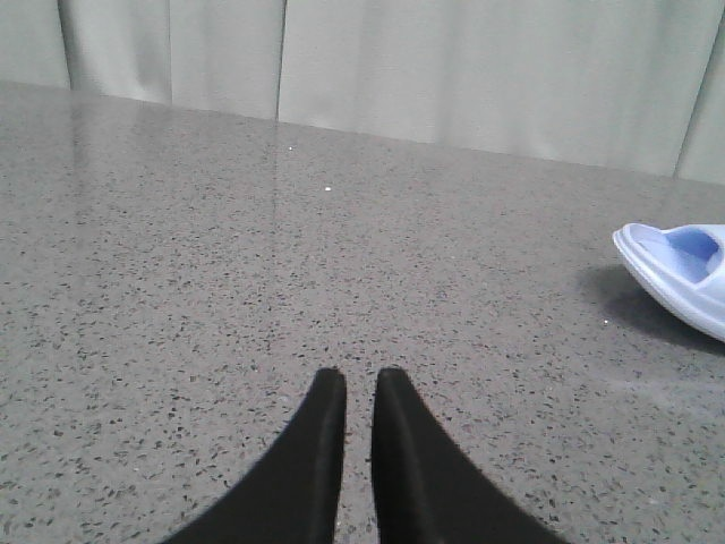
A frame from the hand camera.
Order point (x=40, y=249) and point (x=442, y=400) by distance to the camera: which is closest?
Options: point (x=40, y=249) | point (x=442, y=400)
point (x=442, y=400)
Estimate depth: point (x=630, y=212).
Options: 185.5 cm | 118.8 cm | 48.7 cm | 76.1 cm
48.7 cm
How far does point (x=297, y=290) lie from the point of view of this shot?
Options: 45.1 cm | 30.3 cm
30.3 cm
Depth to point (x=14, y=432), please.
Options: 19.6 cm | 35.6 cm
19.6 cm
